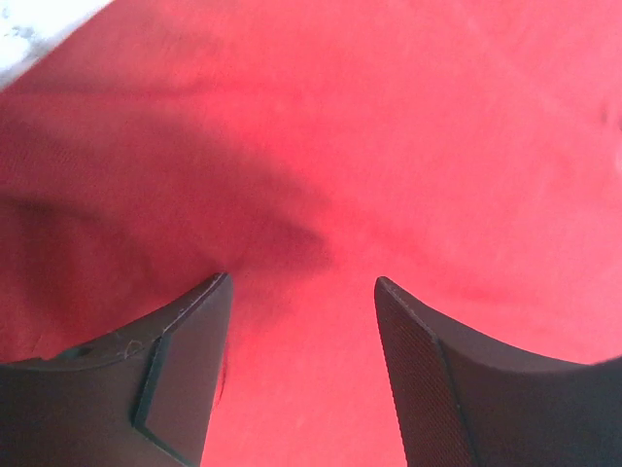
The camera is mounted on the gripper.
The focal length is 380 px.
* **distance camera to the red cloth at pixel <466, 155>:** 18.1 cm.
